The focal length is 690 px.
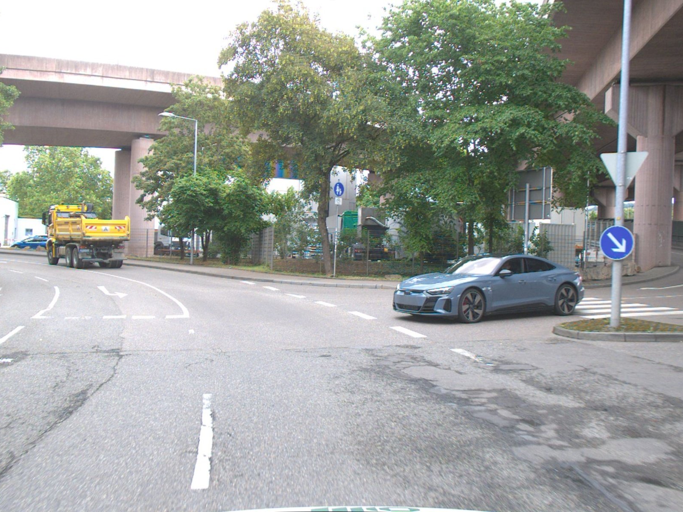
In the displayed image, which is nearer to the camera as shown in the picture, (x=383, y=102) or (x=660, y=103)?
(x=383, y=102)

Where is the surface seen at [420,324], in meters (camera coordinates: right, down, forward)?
(1.60, 1.33, 14.07)

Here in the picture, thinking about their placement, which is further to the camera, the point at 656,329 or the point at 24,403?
the point at 656,329

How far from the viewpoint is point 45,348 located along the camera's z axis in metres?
10.5

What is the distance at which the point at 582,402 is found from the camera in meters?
7.07

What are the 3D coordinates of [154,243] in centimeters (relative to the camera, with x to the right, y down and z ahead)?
(-1472, -93, 5396)

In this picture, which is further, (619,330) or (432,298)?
(432,298)

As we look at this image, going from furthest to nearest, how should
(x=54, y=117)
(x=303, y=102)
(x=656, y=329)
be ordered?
(x=54, y=117) > (x=303, y=102) > (x=656, y=329)

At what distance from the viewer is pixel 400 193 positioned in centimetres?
3004

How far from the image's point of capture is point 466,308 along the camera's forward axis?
47.1 feet

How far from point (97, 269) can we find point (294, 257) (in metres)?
11.3

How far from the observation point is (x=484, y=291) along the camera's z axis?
1469cm

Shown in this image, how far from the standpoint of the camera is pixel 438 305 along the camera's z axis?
1422cm

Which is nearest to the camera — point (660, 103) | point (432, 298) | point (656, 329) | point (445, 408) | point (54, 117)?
point (445, 408)

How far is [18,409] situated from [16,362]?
296 cm

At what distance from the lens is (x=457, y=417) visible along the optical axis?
21.0 ft

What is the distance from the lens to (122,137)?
53291mm

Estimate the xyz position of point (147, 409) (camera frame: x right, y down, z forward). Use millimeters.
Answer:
(-1874, 1413, 6620)

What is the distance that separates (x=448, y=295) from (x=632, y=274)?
22804 millimetres

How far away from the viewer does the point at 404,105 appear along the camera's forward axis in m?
30.5

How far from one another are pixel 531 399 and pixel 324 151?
2448cm

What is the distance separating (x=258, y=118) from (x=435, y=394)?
24.3 metres

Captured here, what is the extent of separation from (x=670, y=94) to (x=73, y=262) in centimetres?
3437
